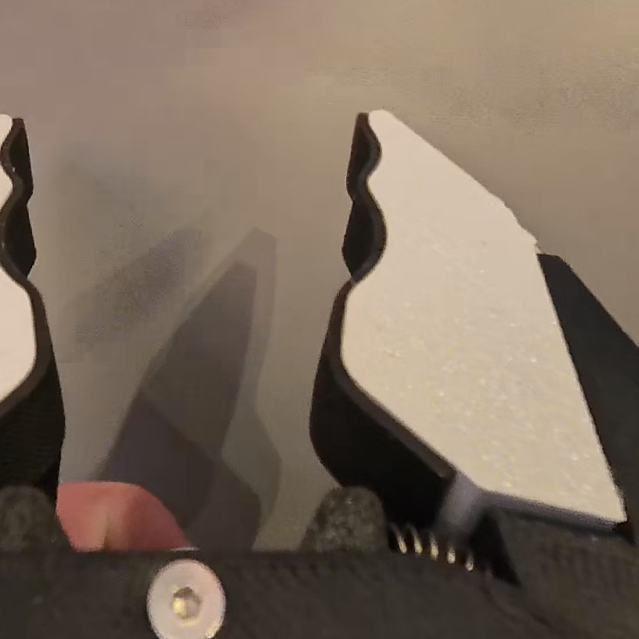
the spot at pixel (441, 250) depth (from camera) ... 0.094 m
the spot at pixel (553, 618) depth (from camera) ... 0.064 m
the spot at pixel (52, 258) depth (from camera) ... 0.150 m
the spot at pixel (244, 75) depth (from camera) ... 0.163 m
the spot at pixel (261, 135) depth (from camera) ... 0.165 m
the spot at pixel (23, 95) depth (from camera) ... 0.145 m
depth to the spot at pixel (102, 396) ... 0.156 m
